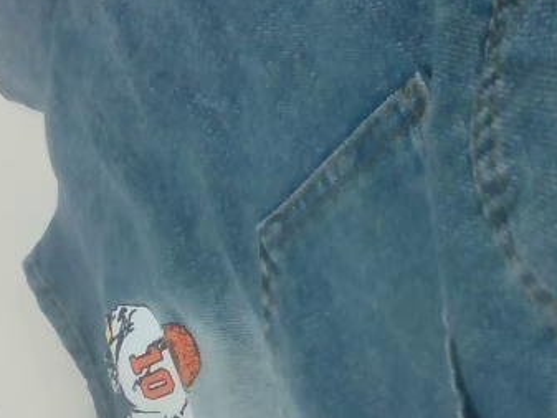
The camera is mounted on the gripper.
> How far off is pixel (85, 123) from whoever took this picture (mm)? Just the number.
383
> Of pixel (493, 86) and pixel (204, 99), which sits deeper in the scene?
pixel (204, 99)
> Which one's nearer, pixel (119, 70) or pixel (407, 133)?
pixel (407, 133)
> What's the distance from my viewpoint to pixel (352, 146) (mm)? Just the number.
252
